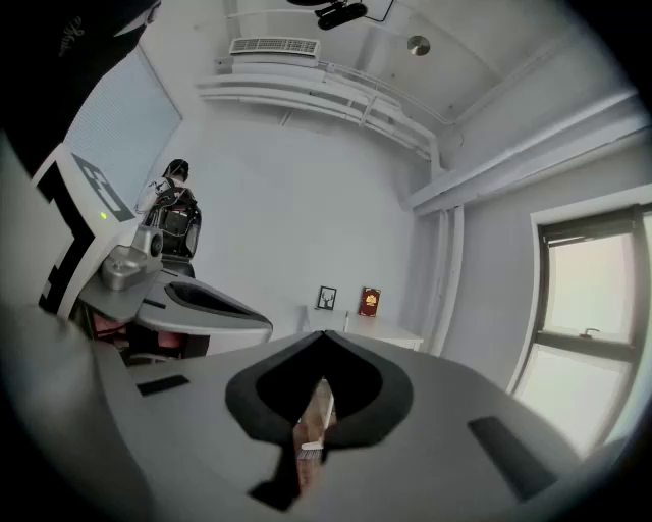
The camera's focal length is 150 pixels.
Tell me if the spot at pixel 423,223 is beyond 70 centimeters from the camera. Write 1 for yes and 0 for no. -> 1
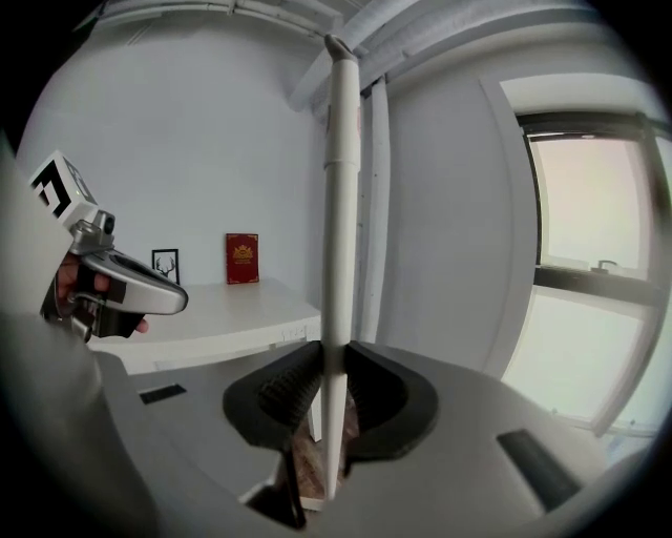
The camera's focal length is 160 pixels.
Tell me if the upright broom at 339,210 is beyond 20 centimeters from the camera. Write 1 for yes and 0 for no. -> 0
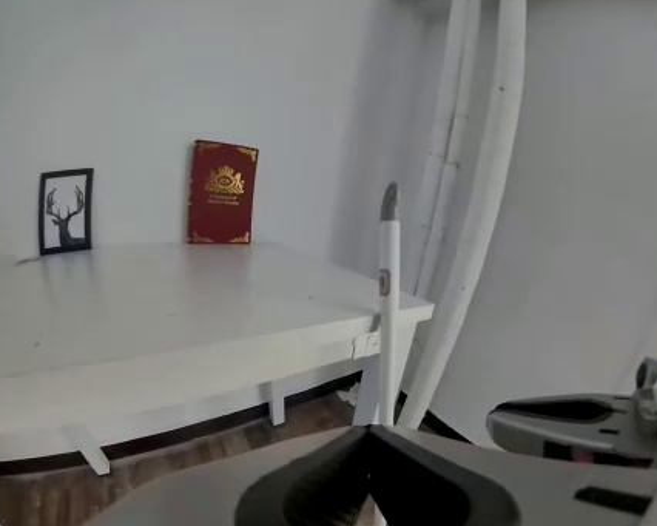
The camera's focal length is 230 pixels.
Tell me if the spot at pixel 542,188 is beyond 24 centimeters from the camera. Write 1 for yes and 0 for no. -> 1
